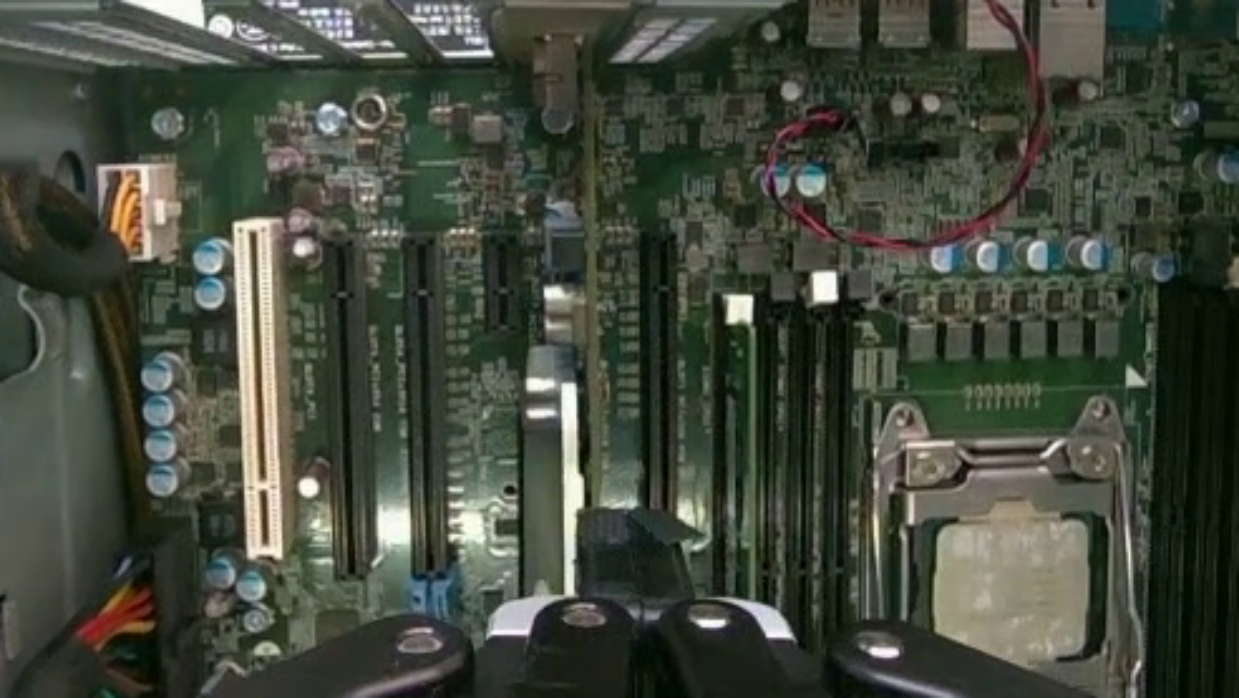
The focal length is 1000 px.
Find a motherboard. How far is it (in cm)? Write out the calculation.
Pixel: (877, 432)
Edge pixels: (143, 332), (1155, 338)
Size in pixels = sqrt((1155 - 143)^2 + (338 - 332)^2) = 1012 px
Physical size ≈ 27.3 cm
Distance from the camera = focal length * physical size / size in pixels = 1000 * 27.3 / 1012 = 27.0 cm
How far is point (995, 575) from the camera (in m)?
0.268
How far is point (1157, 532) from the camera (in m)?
0.273
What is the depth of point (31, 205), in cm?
19.5
